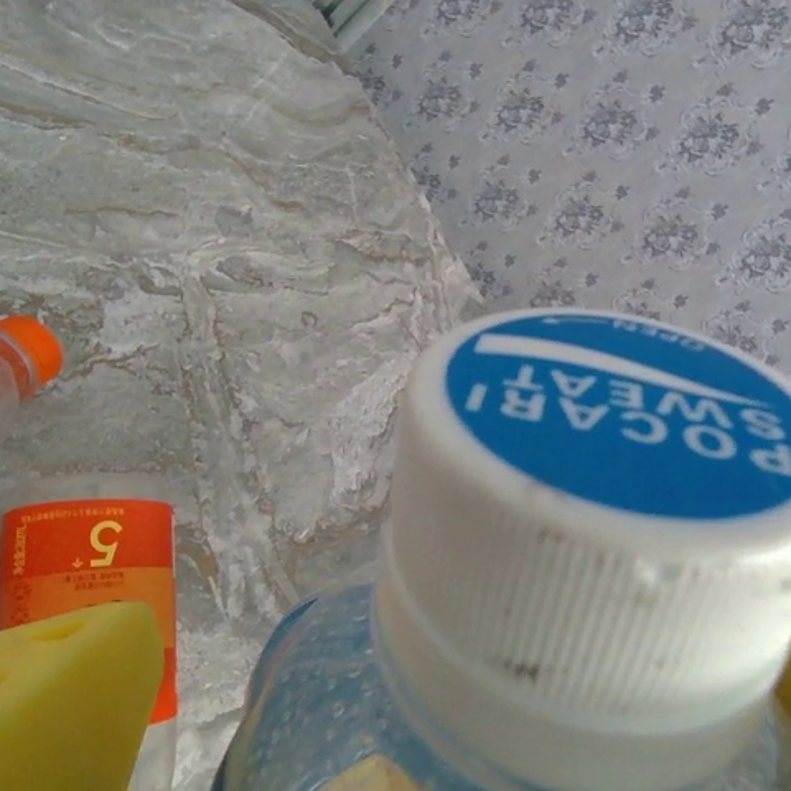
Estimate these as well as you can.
Reading the image from its right edge, does the Pocari Sweat bottle at pixel (618, 544) come later than the orange-labelled bottle at pixel (88, 577)? Format: JSON
Answer: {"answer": "no"}
If the Pocari Sweat bottle at pixel (618, 544) is ranked as more distant from the camera than the orange-labelled bottle at pixel (88, 577), is that ranking wrong or correct? Format: JSON
Answer: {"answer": "wrong"}
Seen from the wrist camera, if a straight sideways move brings the gripper against the orange-labelled bottle at pixel (88, 577), which side of the orange-labelled bottle at pixel (88, 577), right or left, gets touched? Format: JSON
Answer: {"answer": "right"}
By the rule that equal-sized things look smaller with distance, which of two equal-sized objects at these positions would seem largest, the Pocari Sweat bottle at pixel (618, 544) or the orange-labelled bottle at pixel (88, 577)? Format: JSON
Answer: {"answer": "the Pocari Sweat bottle"}
